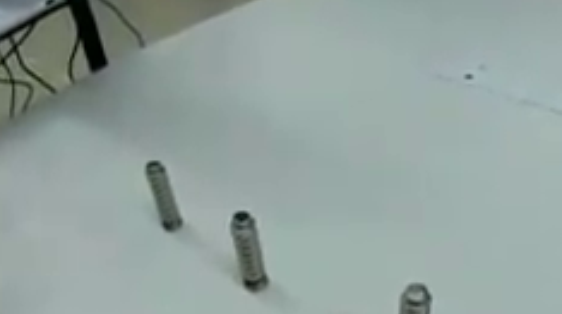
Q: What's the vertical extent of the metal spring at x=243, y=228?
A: 2.2 inches
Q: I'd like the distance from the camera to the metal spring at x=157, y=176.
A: 14.3 inches
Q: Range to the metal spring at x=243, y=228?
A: 11.7 inches
